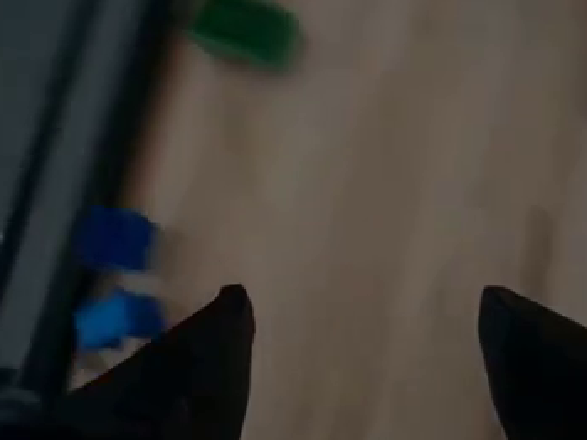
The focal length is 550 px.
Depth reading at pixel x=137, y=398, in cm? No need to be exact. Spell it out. Six centimetres.
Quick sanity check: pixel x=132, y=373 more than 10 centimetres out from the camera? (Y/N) N.
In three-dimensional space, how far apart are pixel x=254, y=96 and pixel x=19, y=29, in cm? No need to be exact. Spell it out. Twenty-two centimetres.
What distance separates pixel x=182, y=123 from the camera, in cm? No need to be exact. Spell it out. Thirty-four centimetres.
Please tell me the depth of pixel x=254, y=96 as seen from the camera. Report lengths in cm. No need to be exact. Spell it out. Thirty-three centimetres.
